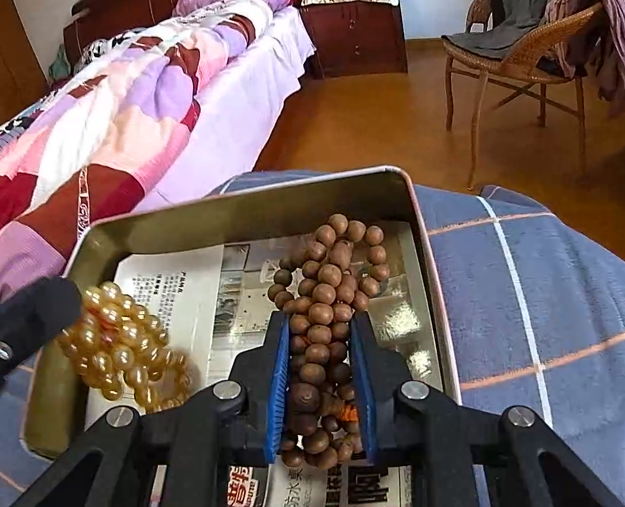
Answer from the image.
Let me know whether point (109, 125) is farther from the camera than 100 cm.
no
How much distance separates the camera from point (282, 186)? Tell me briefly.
Looks like 17.4 cm.
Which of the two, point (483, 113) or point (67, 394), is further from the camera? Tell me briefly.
I'd go with point (483, 113).
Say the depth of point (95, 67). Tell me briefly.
Depth: 102.0 cm.
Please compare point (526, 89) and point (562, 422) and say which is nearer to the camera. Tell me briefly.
point (562, 422)
